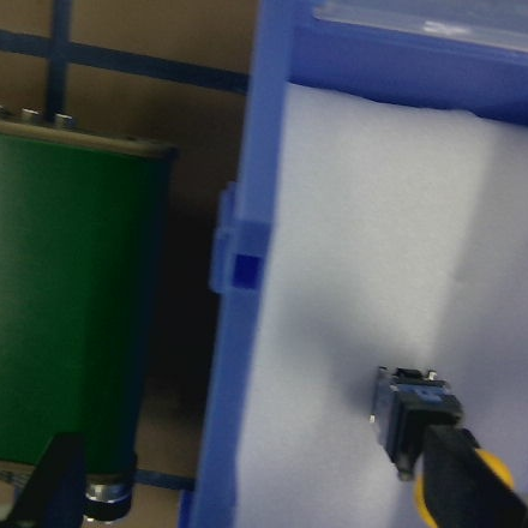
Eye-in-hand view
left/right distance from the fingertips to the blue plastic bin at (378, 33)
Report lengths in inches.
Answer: right 2.1
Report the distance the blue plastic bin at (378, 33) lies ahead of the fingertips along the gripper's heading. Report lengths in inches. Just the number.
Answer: 2.7
